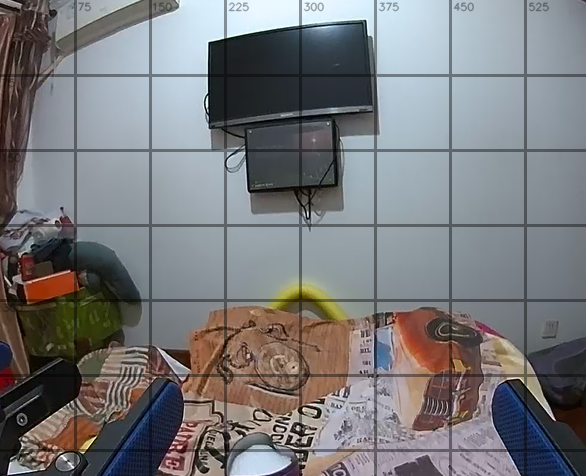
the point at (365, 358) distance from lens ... 86 cm.
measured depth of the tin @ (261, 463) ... 43 cm.
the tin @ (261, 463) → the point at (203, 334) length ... 46 cm.
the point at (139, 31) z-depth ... 169 cm.
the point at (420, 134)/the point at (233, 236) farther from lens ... The point at (233, 236).
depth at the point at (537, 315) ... 145 cm.
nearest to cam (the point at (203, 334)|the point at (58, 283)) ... The point at (203, 334).
